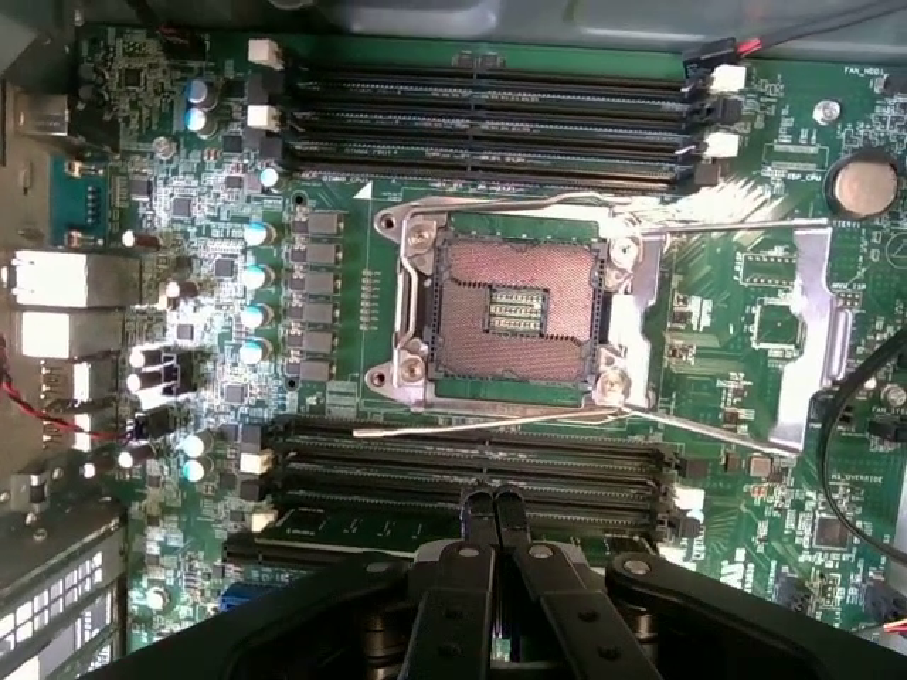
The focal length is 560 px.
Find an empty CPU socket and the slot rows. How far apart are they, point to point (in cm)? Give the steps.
Empty CPU socket: pixel (517, 303), depth ~ 19.7 cm
Slot rows: pixel (468, 459), depth ~ 20.2 cm
Gap in the image plane ~ 5.9 cm
Depth gap = 20.2 - 19.7 = 0.5 cm
Straight-line distance = sqrt(gap in the image plane**2 + depth gap**2) = sqrt(5.9**2 + 0.5**2) = 5.9 cm
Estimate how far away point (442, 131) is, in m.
0.190
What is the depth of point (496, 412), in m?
0.201
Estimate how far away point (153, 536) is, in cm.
21.4
